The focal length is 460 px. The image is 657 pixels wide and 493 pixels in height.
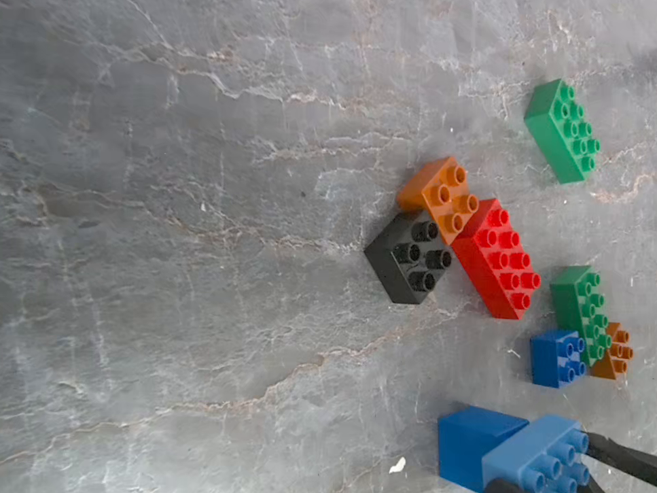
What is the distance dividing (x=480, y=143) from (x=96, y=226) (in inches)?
8.49

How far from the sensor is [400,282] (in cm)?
21.3

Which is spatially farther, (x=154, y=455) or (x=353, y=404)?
(x=353, y=404)

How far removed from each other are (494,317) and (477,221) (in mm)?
65

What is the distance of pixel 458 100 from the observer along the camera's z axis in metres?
0.268

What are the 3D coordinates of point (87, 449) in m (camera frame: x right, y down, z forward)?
(-0.076, 0.061, 0.149)

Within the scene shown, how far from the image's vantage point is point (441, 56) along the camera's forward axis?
25.9 centimetres

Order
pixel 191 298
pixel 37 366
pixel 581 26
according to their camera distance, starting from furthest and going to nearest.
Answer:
1. pixel 581 26
2. pixel 191 298
3. pixel 37 366

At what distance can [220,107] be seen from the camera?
7.18 inches

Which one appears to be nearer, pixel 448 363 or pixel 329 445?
pixel 329 445

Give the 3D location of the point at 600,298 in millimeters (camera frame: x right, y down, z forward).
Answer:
(202, 37, 319)

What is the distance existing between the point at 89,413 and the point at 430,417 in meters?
0.166

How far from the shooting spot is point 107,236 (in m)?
0.157

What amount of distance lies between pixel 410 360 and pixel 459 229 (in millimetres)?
69

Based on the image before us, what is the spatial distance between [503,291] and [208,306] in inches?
6.61

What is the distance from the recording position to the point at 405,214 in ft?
0.744

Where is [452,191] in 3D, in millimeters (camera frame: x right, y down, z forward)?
(64, -25, 231)

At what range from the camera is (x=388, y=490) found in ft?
0.727

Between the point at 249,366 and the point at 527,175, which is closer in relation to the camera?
the point at 249,366

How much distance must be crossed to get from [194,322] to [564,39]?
337mm

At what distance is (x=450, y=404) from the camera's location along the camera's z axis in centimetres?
25.2

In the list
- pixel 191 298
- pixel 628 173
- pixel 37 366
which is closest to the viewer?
pixel 37 366

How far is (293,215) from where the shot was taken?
0.650 feet
